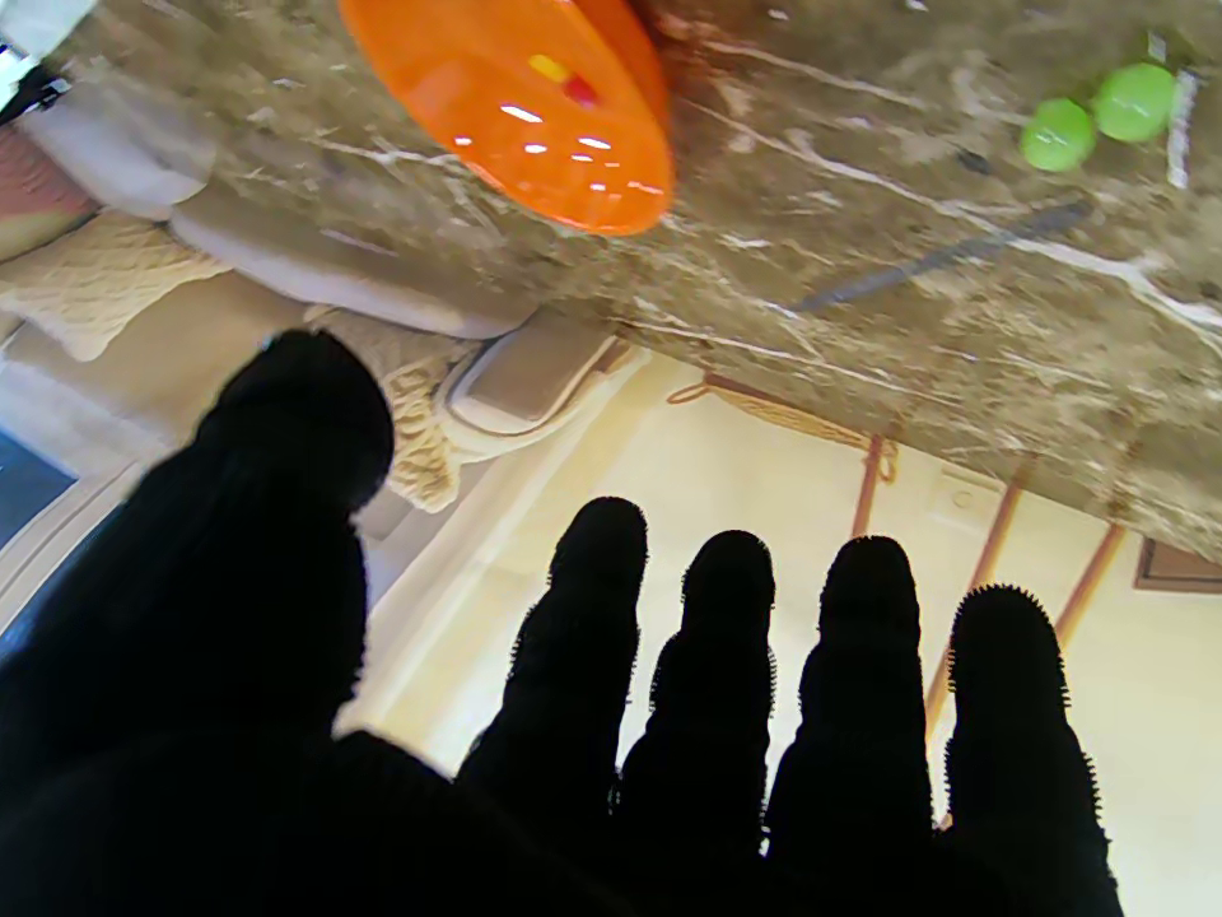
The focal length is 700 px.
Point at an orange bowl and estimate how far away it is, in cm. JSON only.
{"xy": [523, 78], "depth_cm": 29.4}
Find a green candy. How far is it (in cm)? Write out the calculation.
Location: (1055, 144)
Edge pixels: (1029, 119), (1088, 155)
Span in pixels = sqrt((1088 - 1029)^2 + (155 - 119)^2) = 69 px
True span ≈ 2.2 cm
Distance = focal length * true span / span in pixels = 700 * 2.2 / 69 = 22.3 cm
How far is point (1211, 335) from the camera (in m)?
0.262
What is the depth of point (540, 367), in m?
0.588
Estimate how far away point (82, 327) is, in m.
0.723
